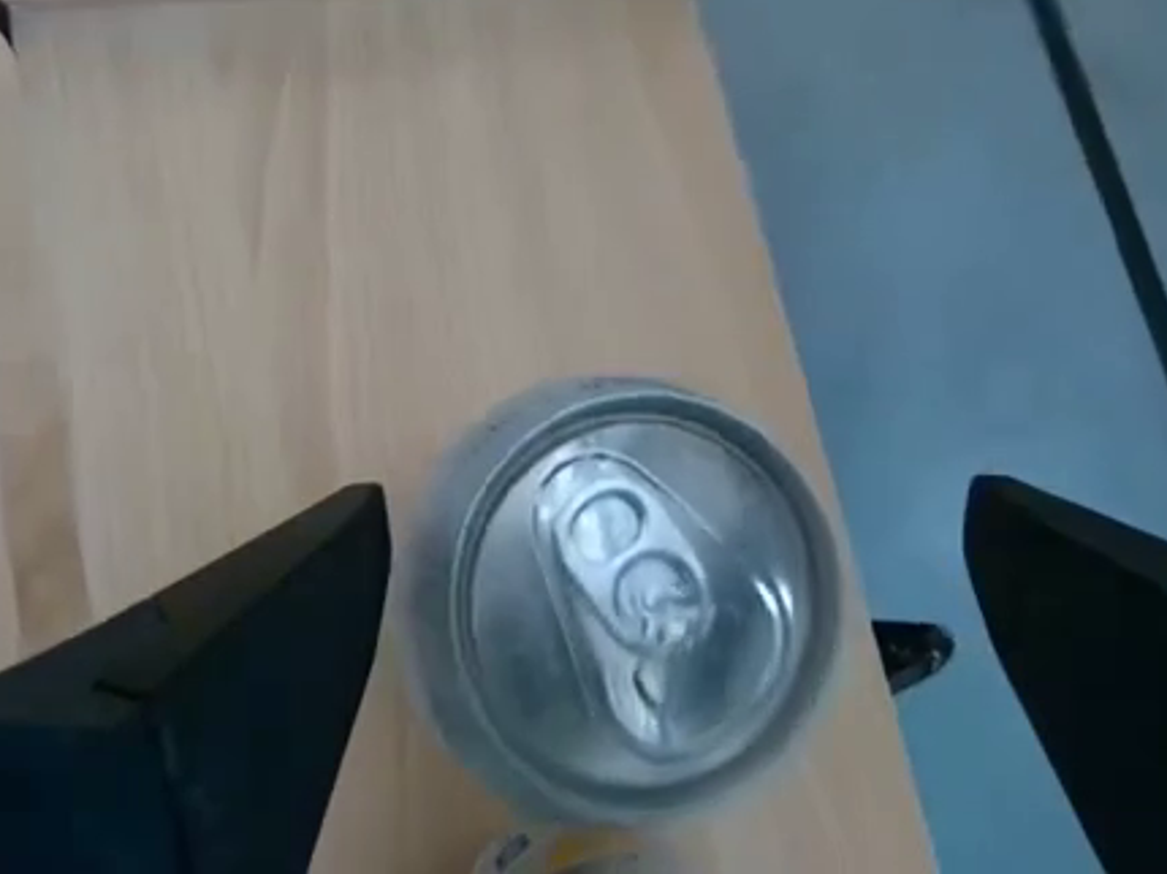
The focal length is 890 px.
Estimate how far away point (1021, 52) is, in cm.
161.5
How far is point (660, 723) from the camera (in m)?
0.11
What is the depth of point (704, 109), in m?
0.28
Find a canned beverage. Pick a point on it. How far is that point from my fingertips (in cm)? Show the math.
Where the fingertips would meet: pixel (679, 540), depth ≈ 10.9 cm
Canned beverage: pixel (622, 579), depth ≈ 11.5 cm
Forward = object depth - fingertip depth = 11.5 - 10.9 = 0.6 cm
Right of the fingertips ≈ -0.7 cm
Down from the fingertips ≈ 0.6 cm
Distance = √(forward² + right² + down²) = √(0.6² + (-0.7)² + 0.6²) = 1.1 cm
